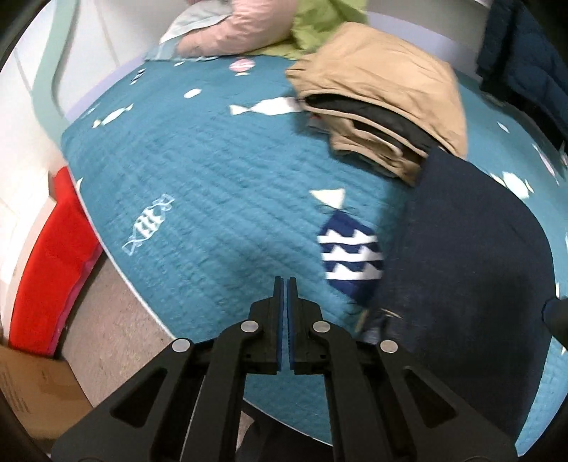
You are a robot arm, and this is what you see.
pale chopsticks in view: No.
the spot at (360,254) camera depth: 215 mm.
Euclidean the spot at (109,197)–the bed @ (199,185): 186 mm.
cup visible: No.
